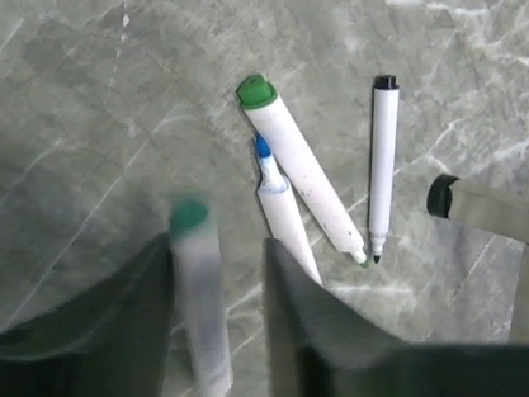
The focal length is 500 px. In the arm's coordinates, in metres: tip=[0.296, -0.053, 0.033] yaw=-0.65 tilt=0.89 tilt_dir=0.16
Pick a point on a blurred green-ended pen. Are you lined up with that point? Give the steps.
Blurred green-ended pen: pixel (203, 325)
Going straight down, the gripper lands at: (214, 244)
Gap right in the picture ≈ -0.001 m
Gap up in the picture ≈ -0.028 m
Picture right, in the arm's axes = (cos(yaw), sin(yaw)) = (cos(-0.65), sin(-0.65)) = (0.796, -0.605)
Picture up, in the arm's axes = (-sin(yaw), cos(yaw)) = (0.605, 0.796)
Move = gap right × picture right + gap up × picture up = -0.001 × (0.796, -0.605) + (-0.028) × (0.605, 0.796) = (-0.018, -0.022) m
Goal = tip + move = (0.296, -0.053) + (-0.018, -0.022) = (0.278, -0.075) m
Length of the move = √((-0.018)² + (-0.022)²) = 0.028 m
Lined up (within 0.02 m)? 0.028 ≥ 0.02, so no
